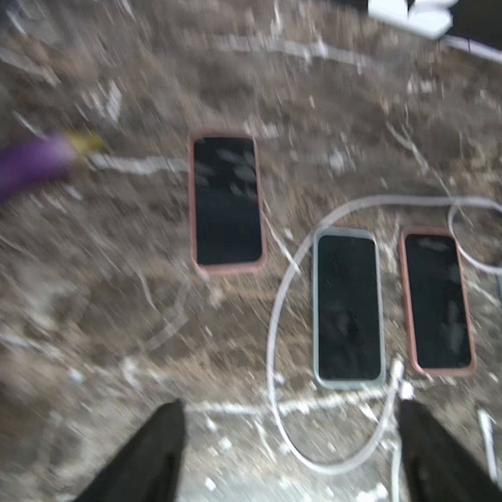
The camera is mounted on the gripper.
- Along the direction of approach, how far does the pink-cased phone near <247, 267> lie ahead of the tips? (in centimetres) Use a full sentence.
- Along the gripper's pointing direction, the pink-cased phone near <247, 267> lies ahead of the fingertips by 21.4 centimetres.
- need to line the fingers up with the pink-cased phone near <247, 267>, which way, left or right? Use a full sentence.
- To center on the pink-cased phone near <247, 267>, the arm must translate left.
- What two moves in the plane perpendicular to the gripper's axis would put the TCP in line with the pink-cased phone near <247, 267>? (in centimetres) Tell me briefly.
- You'd move 4.4 centimetres left and 8.1 centimetres down.
